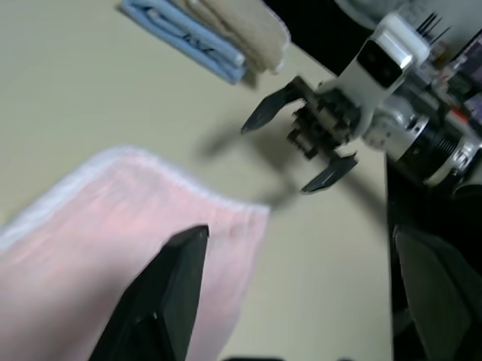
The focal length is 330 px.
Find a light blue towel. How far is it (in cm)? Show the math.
Pixel: (167, 22)
Endpoints: (174, 47), (193, 20)
Apparent span = √((193 − 174)² + (47 − 20)²) = 33 px
True span ≈ 4.1 cm
Distance from the camera = focal length × true span ÷ apparent span = 330 × 4.1 ÷ 33 = 41.0 cm
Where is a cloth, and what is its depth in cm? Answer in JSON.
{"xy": [73, 251], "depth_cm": 20.0}
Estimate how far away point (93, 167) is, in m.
0.238
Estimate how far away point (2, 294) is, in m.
0.168
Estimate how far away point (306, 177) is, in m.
0.409
